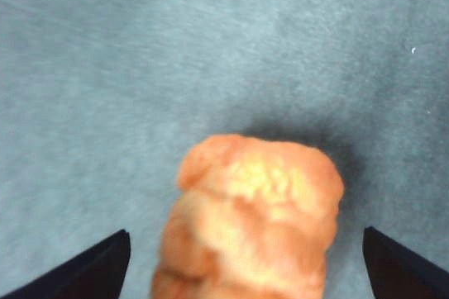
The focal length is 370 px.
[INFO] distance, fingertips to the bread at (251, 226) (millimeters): 18
